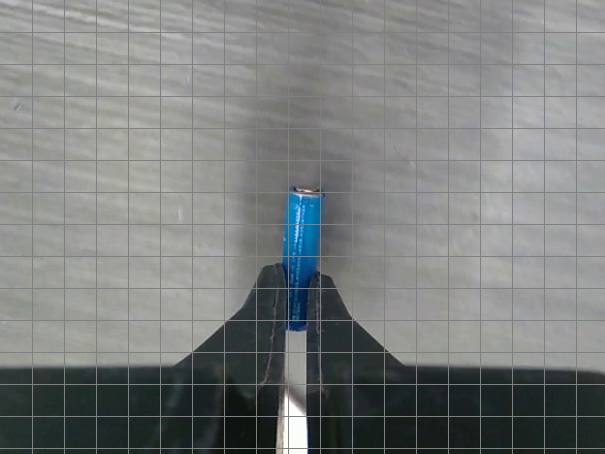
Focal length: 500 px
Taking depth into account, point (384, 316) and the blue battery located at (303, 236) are 1.8 inches apart.
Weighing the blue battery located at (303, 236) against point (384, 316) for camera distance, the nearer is the blue battery located at (303, 236).
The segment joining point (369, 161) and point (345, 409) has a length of 4.4 inches.
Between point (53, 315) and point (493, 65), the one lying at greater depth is point (53, 315).
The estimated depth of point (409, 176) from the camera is 5.9 inches.
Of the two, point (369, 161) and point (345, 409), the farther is point (369, 161).
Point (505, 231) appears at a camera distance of 6.0 inches.
